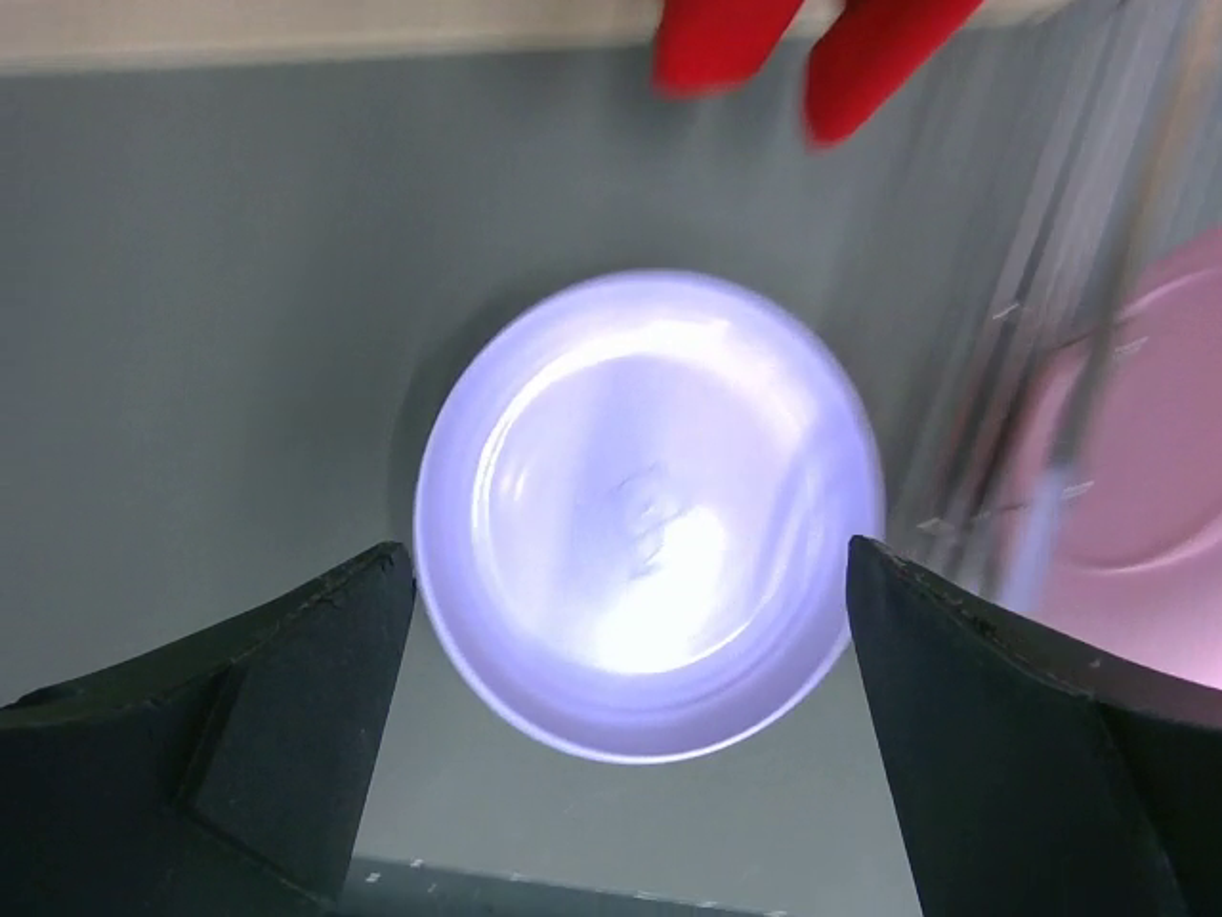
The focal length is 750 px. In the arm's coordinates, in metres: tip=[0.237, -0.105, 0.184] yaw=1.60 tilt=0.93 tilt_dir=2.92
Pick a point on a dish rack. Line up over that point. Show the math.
Dish rack: at (1148, 62)
Going straight down, the gripper lands at: (508, 516)
Error right in the picture ≈ 0.348 m
Error up in the picture ≈ 0.239 m
Picture right, in the arm's axes = (cos(yaw), sin(yaw)) = (cos(1.60), sin(1.60)) = (-0.029, 1.000)
Picture up, in the arm's axes = (-sin(yaw), cos(yaw)) = (-1.000, -0.029)
Move = error right · picture right + error up · picture up = 0.348 · (-0.029, 1.000) + 0.239 · (-1.000, -0.029) = (-0.249, 0.341) m
Goal = tip + move = (0.237, -0.105) + (-0.249, 0.341) = (-0.012, 0.236) m
Length of the move = √((-0.249)² + 0.341²) = 0.422 m
Already lined up (within 0.02 m)? 0.422 ≥ 0.02, so no
